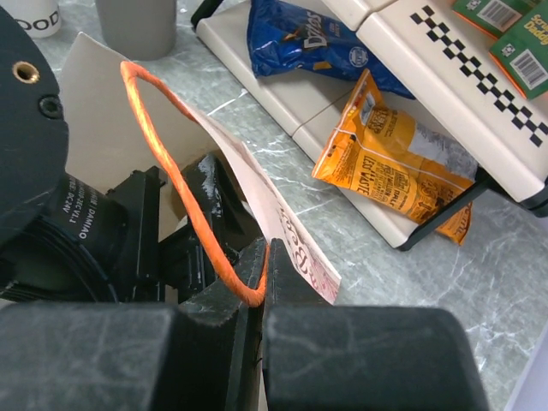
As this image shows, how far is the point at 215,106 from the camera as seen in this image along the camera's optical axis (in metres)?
0.506

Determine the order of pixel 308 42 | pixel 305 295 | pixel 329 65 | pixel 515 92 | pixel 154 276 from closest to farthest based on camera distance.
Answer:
pixel 305 295 → pixel 154 276 → pixel 515 92 → pixel 308 42 → pixel 329 65

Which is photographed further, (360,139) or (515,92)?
(360,139)

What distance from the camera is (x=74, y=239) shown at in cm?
13.1

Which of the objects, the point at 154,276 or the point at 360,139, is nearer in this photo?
the point at 154,276

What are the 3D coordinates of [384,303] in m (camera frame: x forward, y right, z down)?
(0.475, 0.147, 0.141)

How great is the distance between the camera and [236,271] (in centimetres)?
10.2

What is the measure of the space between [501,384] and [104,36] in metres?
0.768

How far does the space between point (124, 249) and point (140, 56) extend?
17.29 inches

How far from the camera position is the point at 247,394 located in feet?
0.245

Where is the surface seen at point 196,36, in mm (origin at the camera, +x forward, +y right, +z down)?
(540, -135, -270)

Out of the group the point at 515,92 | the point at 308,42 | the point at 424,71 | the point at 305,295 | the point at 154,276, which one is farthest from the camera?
the point at 308,42

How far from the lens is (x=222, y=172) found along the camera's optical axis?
0.199 m

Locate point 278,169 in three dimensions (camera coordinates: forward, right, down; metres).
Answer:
(0.500, -0.002, -0.051)

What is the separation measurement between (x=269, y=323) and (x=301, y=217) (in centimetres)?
45.2

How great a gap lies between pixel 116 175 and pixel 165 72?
1.069 ft

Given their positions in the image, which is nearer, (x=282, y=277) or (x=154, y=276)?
(x=282, y=277)

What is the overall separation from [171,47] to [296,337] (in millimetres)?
571

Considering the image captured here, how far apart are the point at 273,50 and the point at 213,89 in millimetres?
108

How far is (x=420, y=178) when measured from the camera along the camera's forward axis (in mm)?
493

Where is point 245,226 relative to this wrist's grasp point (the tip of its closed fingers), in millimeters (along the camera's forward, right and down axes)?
(67, -17, -4)

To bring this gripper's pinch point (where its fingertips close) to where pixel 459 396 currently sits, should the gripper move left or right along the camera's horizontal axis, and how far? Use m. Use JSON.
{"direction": "right", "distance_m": 0.021}

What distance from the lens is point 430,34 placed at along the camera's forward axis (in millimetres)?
341

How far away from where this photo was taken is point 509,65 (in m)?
0.350

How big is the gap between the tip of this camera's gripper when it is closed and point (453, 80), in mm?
282

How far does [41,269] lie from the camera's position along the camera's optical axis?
0.128m

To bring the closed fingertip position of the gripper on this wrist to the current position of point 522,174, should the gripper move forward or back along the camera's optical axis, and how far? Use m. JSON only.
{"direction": "forward", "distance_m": 0.160}
